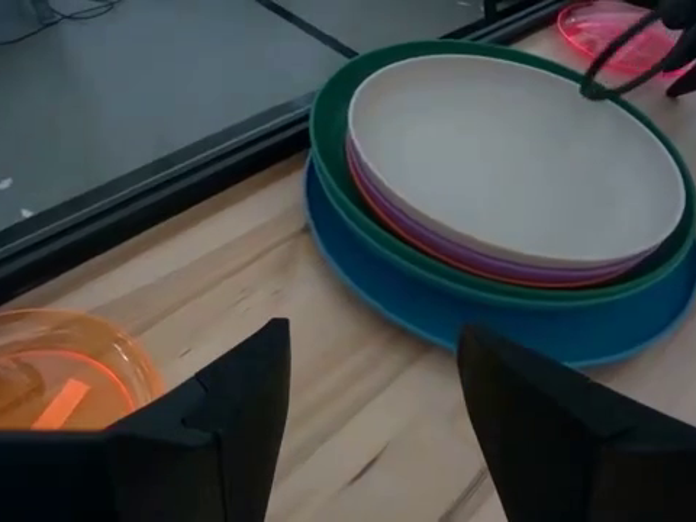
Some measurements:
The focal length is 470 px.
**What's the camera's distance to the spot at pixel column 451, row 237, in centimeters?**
22.8

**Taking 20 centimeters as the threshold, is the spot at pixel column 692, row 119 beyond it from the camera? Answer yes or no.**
yes

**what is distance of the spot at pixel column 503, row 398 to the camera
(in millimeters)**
84

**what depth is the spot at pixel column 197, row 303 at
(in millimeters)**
267

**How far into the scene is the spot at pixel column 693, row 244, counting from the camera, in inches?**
11.8

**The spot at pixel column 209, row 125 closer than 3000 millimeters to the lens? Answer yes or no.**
yes

